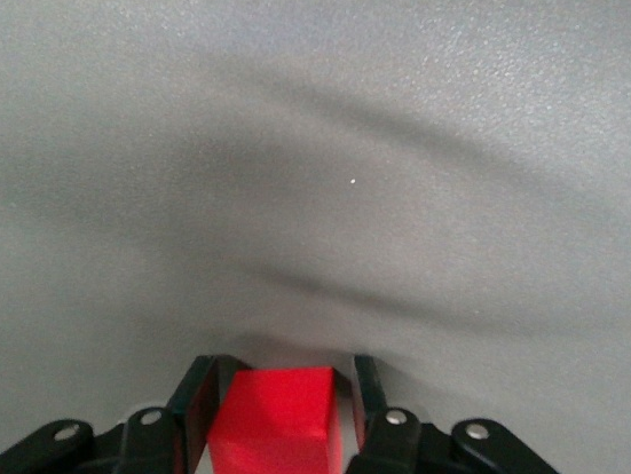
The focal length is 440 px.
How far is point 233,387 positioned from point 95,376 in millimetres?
56

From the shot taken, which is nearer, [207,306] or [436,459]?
[436,459]

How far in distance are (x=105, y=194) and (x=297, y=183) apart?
0.212 feet

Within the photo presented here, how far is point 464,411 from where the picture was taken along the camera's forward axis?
0.158 meters

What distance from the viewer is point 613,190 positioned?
0.138 m

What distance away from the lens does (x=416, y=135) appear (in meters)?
0.137

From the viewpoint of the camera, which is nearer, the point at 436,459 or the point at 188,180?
the point at 436,459

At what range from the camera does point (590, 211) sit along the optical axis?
14.0 cm

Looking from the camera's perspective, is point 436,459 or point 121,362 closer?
point 436,459

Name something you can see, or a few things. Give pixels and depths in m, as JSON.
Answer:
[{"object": "red cube", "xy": [275, 428], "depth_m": 0.128}]

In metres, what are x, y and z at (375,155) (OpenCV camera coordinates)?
(0.019, -0.026, 0.139)

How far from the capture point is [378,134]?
138mm

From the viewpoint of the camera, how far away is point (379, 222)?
0.473 ft

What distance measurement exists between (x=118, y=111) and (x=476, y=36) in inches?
4.46

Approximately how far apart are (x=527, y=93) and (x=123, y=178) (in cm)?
13.0

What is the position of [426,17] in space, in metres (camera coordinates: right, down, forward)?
(0.033, -0.065, 0.130)

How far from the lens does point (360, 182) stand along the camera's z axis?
14.1 centimetres

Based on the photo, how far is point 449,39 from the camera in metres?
0.131
